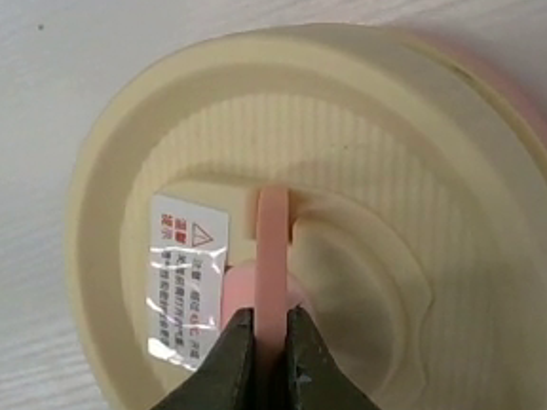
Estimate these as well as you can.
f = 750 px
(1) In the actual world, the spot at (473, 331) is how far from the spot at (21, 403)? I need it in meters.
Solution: The distance is about 0.21 m.
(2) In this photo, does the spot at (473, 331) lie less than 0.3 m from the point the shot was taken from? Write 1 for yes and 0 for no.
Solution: 1
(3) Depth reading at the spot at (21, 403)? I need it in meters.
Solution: I'd estimate 0.29 m.
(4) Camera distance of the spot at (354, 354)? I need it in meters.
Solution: Roughly 0.15 m from the viewpoint.
